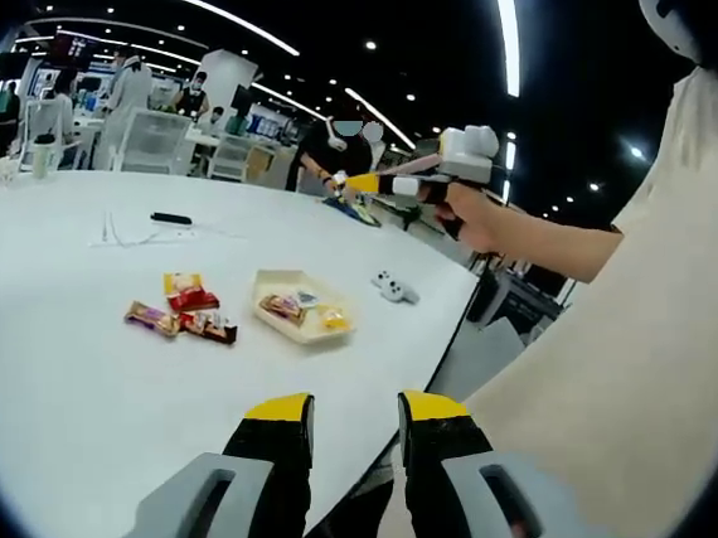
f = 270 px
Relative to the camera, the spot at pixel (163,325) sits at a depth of 0.281 m.
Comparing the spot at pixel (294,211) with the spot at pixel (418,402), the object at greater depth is the spot at pixel (294,211).
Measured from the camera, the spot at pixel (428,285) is 1.023 m away.
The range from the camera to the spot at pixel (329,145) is 1.520 m.
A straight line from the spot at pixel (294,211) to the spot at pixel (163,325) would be 0.910 m long.
